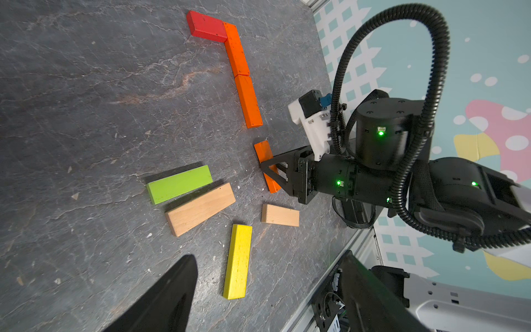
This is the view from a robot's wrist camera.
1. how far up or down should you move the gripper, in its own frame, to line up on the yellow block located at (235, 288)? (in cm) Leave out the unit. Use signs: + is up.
-17.1
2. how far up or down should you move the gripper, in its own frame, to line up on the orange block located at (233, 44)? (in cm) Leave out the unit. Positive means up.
11.3
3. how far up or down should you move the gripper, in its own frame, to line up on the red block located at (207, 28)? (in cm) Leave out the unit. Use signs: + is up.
13.2
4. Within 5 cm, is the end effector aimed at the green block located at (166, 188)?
no
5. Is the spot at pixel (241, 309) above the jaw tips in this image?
no
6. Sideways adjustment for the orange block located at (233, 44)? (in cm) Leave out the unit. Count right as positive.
-6.1
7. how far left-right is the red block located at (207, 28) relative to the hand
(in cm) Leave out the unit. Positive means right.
-9.7
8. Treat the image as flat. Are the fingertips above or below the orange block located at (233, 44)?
below
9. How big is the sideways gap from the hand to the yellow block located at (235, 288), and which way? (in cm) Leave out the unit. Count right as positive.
-4.4
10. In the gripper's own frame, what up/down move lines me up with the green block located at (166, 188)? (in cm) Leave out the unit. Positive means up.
-3.8
